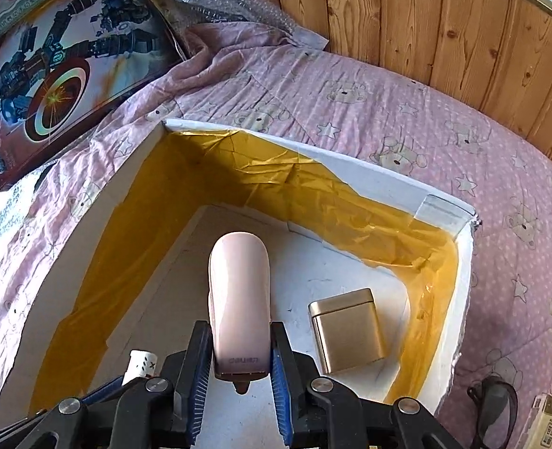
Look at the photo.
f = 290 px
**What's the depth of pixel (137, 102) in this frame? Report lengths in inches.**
approx. 15.5 in

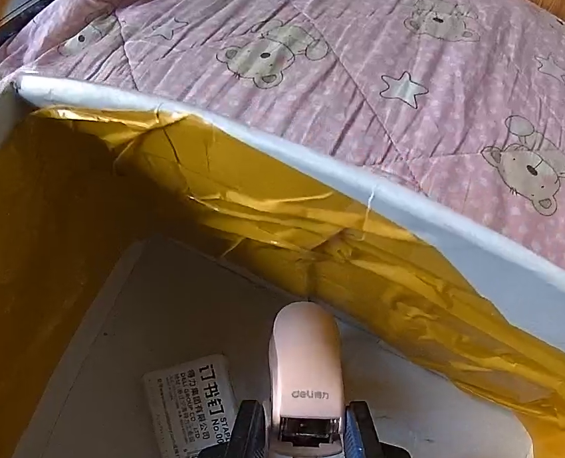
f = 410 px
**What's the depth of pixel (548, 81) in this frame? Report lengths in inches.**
approx. 9.1 in

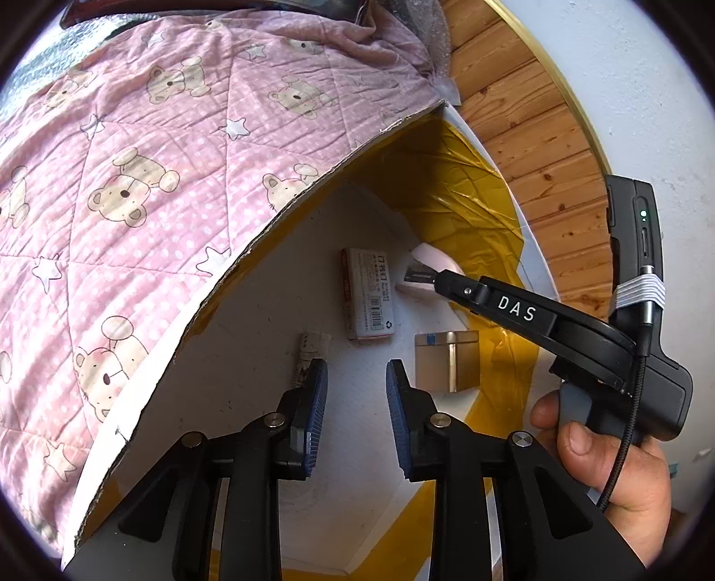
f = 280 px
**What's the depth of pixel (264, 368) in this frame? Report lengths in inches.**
approx. 6.6 in

